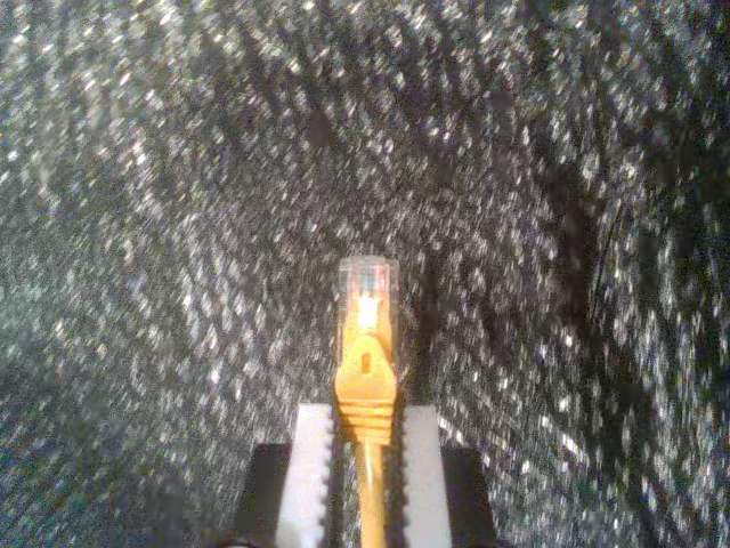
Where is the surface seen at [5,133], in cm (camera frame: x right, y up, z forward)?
(-12.5, 4.7, 23.7)

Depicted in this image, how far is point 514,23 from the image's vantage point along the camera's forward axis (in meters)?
0.201

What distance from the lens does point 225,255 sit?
23.6 cm

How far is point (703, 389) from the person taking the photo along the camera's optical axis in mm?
219

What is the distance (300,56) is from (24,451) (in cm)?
18.7

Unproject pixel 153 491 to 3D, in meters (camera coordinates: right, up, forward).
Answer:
(-0.084, -0.084, 0.267)

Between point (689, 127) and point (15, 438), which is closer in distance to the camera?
point (689, 127)

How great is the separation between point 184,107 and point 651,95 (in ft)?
0.467

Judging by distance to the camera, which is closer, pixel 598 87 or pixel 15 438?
pixel 598 87

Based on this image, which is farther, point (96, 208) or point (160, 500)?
point (160, 500)

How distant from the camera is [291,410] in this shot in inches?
9.73

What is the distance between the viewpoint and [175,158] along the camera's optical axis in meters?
0.230

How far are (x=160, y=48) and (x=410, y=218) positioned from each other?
0.095 m

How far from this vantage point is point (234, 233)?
0.765ft

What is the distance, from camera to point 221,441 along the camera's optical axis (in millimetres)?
256

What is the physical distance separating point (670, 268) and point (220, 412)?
16.0 cm

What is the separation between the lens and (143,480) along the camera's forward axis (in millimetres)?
267
